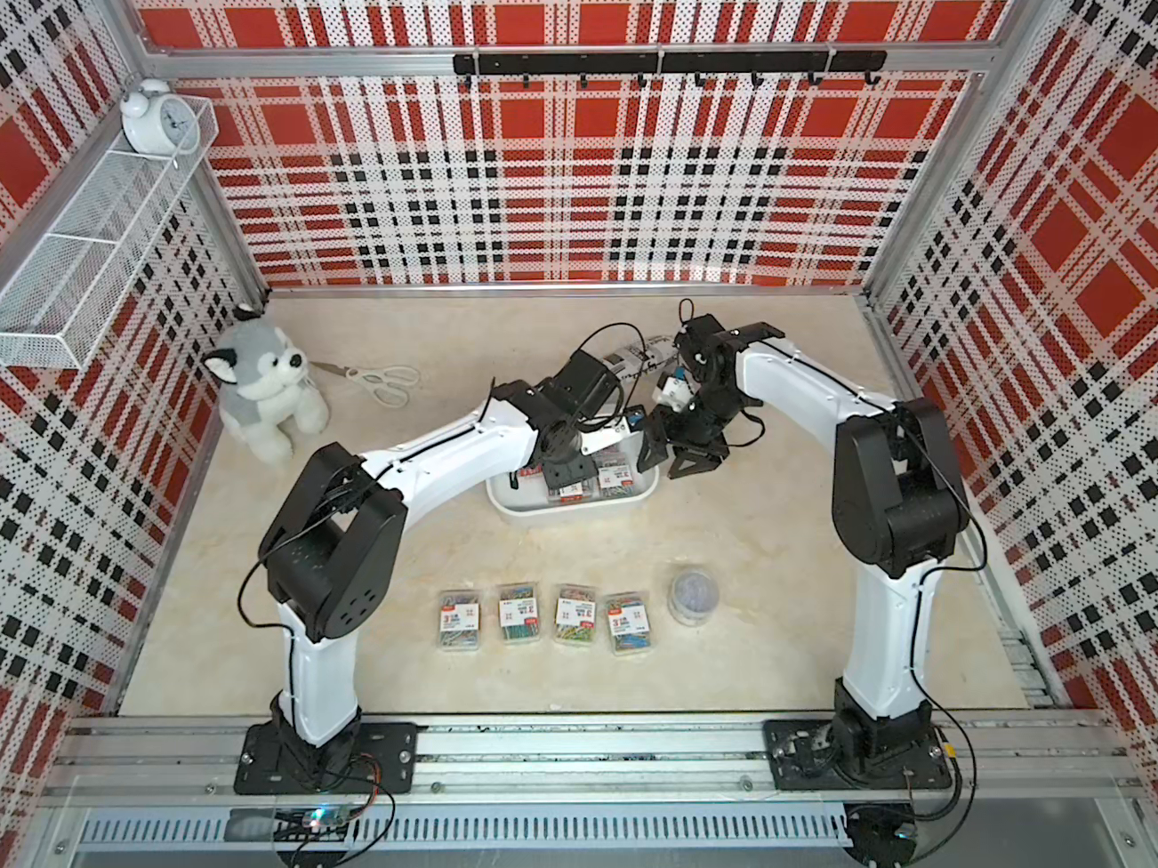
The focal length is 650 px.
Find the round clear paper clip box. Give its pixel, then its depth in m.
(694, 591), 0.846 m
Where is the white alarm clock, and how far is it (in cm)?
(155, 120), 81.0 cm
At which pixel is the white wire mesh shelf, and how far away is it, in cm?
(55, 308), 69.8 cm
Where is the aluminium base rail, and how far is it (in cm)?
(597, 754), 76.2 cm
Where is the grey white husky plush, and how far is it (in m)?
(270, 399), 0.936 m
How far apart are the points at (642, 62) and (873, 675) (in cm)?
78.2
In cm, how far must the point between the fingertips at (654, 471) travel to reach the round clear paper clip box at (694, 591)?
16.9
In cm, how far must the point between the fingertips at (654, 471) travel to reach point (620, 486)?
5.4
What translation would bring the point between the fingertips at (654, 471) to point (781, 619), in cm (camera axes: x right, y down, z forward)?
15.6, 18.2, -7.1
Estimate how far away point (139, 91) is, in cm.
81.4
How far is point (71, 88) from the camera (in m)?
0.797
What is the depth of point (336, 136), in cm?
103.2
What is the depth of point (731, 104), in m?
0.998
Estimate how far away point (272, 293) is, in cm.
127.2
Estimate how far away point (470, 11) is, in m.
0.879
